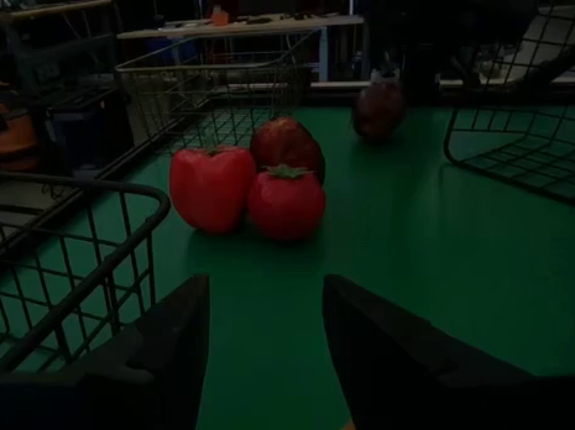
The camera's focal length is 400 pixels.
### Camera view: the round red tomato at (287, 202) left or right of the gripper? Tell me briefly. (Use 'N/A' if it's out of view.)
The round red tomato at (287, 202)? right.

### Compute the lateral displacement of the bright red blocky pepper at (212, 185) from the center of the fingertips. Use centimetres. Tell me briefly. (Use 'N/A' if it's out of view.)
Roughly 3.1 cm to the left for the bright red blocky pepper at (212, 185).

